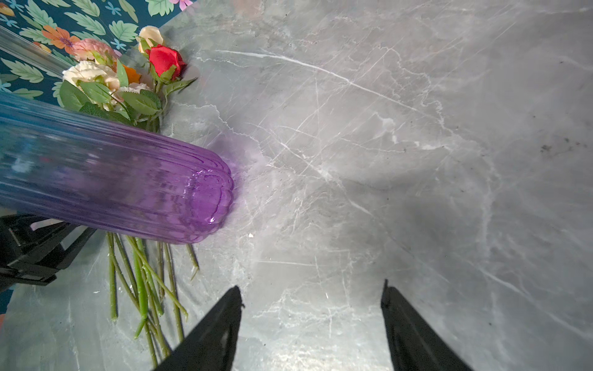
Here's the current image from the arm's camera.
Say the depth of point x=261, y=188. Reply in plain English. Roughly 238 mm from the viewpoint.
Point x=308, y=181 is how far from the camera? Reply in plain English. The depth is 214 mm.
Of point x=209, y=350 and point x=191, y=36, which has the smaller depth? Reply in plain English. Point x=209, y=350 is closer.
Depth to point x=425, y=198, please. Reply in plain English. Roughly 166 mm from the viewpoint.
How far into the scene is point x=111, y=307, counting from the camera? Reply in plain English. Roughly 294 mm from the viewpoint.
